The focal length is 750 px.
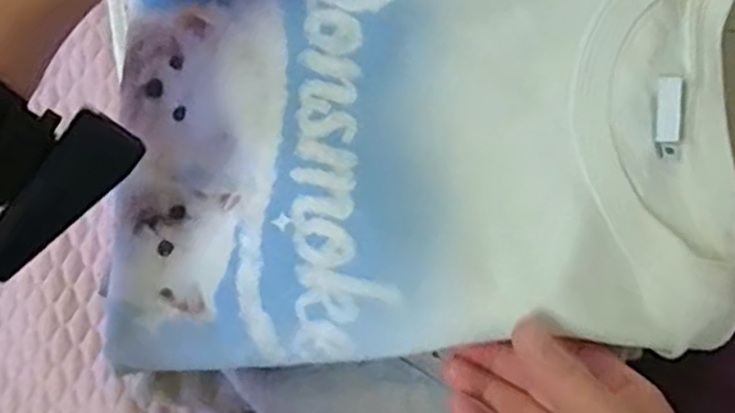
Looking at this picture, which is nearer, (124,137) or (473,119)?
(124,137)

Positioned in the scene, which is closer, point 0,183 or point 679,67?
point 0,183

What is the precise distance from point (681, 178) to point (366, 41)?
18.6 centimetres

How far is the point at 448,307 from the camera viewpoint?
36.0cm

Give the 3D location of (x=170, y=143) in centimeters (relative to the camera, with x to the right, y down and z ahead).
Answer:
(-9.5, -3.2, 37.5)

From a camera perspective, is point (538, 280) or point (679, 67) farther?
point (679, 67)

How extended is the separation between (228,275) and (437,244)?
0.335 ft

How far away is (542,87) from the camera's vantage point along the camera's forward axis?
0.376 meters

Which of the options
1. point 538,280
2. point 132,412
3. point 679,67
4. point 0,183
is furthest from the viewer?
point 132,412

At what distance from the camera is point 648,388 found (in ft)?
1.115

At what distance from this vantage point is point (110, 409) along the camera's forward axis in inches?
19.52

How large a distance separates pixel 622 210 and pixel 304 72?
17.4 cm

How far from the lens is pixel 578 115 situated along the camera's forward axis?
1.238 ft

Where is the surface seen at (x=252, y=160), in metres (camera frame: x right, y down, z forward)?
(-0.055, -0.023, 0.369)

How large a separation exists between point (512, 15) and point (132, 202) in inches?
8.34

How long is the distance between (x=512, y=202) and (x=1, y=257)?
0.715 ft

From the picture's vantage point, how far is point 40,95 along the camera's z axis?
0.338 m

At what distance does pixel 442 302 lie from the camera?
0.361 m

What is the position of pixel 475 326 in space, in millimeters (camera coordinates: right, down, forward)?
(52, 56, 359)

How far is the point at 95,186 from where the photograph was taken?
30.0 cm

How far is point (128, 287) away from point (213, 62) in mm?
115

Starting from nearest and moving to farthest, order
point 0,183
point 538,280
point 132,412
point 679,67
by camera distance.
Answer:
point 0,183 < point 538,280 < point 679,67 < point 132,412

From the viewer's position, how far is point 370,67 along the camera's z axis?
369mm
